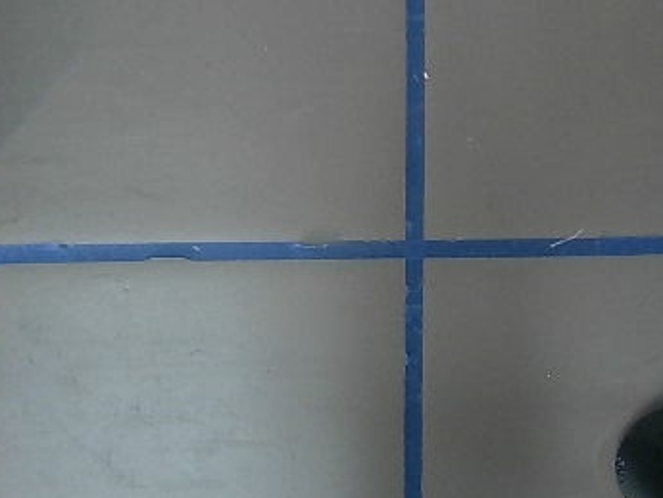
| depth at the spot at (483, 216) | 19.1 inches. |
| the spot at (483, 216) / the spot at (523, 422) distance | 4.5 inches. |
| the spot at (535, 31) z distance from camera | 19.0 inches. |
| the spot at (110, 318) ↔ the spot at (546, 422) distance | 9.7 inches. |
